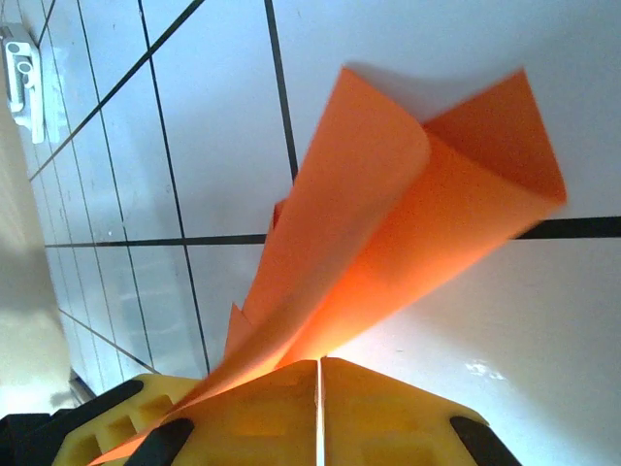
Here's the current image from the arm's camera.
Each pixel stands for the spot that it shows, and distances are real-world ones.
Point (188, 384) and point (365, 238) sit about 8.4 cm from each other.
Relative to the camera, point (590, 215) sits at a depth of 7.3 cm.
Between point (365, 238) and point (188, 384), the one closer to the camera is point (365, 238).
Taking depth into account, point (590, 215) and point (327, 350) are 8.4 cm apart.
